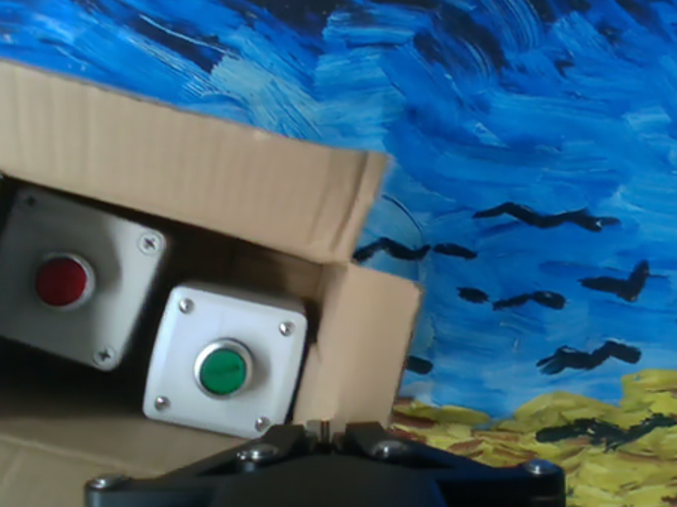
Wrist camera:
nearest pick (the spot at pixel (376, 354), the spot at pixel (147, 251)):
the spot at pixel (376, 354)
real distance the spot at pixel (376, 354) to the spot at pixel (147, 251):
127 millimeters
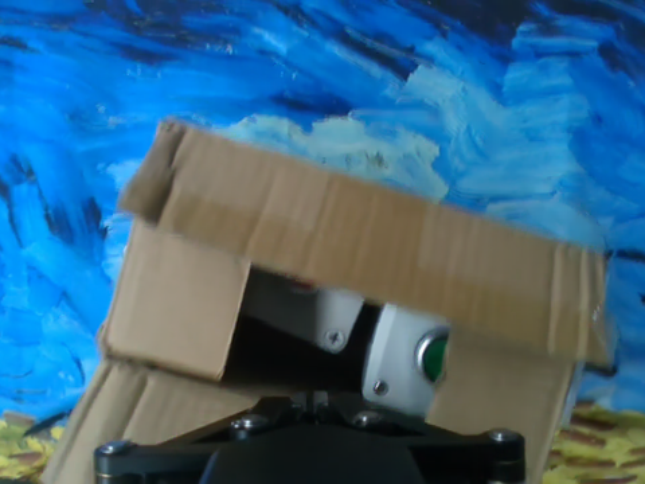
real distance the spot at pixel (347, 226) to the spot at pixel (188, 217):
67 millimeters
